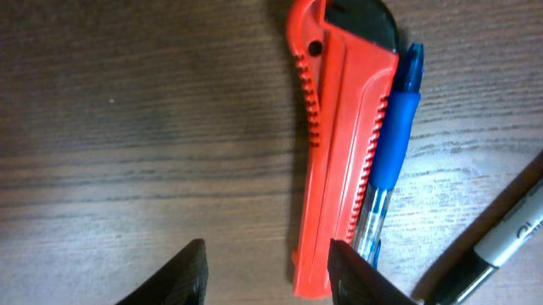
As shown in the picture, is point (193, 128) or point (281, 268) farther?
point (281, 268)

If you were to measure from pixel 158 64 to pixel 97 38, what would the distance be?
0.98 inches

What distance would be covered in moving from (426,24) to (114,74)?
12.3 cm

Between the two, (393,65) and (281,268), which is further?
(281,268)

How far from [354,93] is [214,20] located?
0.192ft

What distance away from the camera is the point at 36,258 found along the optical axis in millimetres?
155

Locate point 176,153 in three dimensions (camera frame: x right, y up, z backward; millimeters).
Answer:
(-42, -1, -126)

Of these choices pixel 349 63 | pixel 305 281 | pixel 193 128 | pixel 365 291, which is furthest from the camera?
pixel 305 281

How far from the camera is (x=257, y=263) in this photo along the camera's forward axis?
14.9 centimetres

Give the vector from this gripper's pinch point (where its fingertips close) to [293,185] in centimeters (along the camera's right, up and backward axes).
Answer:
(1.1, 1.9, -3.4)

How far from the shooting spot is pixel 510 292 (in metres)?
0.149

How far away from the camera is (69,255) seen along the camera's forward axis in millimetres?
153

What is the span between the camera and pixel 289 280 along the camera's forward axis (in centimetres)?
15.2

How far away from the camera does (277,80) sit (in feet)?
0.363

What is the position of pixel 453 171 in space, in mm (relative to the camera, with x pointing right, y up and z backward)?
(83, -9, -123)

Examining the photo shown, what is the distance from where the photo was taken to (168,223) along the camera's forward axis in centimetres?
14.1

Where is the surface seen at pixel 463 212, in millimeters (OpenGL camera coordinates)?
(93, -29, -131)

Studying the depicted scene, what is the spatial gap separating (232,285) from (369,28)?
0.474 feet

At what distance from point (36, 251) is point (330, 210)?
0.537 feet

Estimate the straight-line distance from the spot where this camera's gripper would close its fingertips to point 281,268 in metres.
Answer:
0.062

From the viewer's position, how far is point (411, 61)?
0.098 meters

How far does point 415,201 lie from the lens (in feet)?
0.425

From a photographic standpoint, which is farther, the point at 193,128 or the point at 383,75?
the point at 193,128

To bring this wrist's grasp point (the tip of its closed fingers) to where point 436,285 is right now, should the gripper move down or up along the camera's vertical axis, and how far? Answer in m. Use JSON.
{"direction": "down", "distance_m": 0.038}

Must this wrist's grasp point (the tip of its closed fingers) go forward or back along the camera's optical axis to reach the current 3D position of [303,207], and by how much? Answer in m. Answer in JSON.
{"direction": "forward", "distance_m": 0.030}

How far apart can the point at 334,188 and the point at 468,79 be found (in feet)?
0.223

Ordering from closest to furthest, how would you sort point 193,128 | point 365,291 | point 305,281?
point 365,291 < point 193,128 < point 305,281
